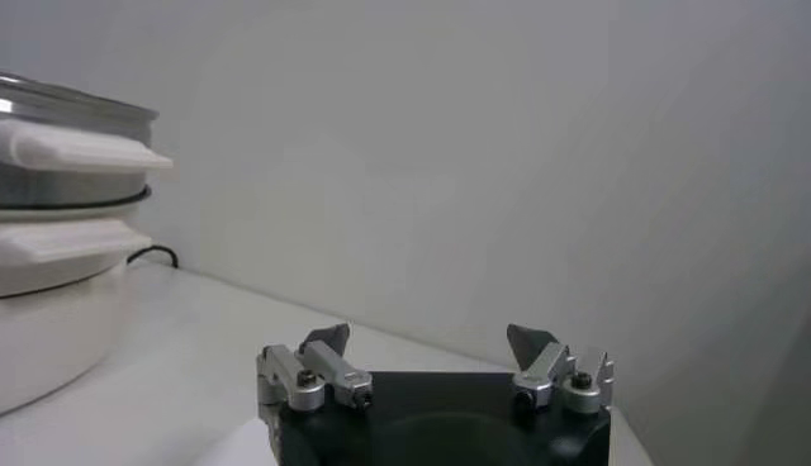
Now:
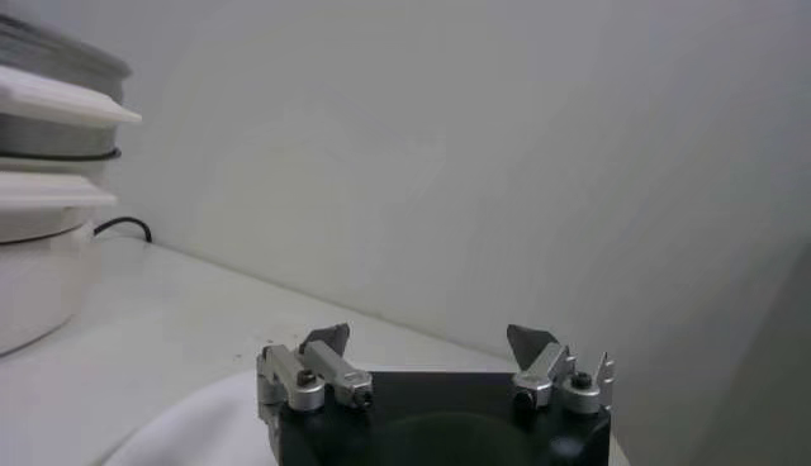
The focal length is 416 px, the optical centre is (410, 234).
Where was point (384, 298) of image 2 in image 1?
[407, 316]
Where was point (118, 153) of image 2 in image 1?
[149, 192]
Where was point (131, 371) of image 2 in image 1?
[168, 404]
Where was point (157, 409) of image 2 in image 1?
[195, 442]
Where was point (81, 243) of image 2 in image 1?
[118, 279]
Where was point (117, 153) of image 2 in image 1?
[147, 192]
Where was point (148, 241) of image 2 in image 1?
[175, 267]
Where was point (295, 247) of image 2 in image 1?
[318, 268]
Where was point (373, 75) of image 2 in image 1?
[387, 97]
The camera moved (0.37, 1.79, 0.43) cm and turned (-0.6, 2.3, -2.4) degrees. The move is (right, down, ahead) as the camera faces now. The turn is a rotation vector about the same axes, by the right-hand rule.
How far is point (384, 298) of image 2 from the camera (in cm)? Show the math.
Same point in image 1: (407, 316)
Lens distortion: small
With the camera's turn undone = (407, 316) rotated by (0.6, -2.3, 2.4) degrees = (387, 311)
Shift in y = 311 − 298 = 13 px
Pixels from centre = 311 − 234 = 77 px
Depth = (focal length × move down − pixels from centre × move ahead) / shift = (416 × 1.79 − 77 × 0.43) / 13 = (744.64 − 33.11) / 13 = 711.53 / 13 = 54.7 cm
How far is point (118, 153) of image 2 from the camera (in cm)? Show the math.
Same point in image 1: (149, 192)
Lens distortion: small
With the camera's turn undone = (149, 192) rotated by (0.6, -2.3, 2.4) degrees = (127, 175)
Shift in y = 175 − 153 = 22 px
Pixels from centre = 175 − 234 = -59 px
Depth = (focal length × move down − pixels from centre × move ahead) / shift = (416 × 1.79 − (-59) × 0.43) / 22 = (744.64 − (-25.37)) / 22 = 770.01 / 22 = 35.0 cm
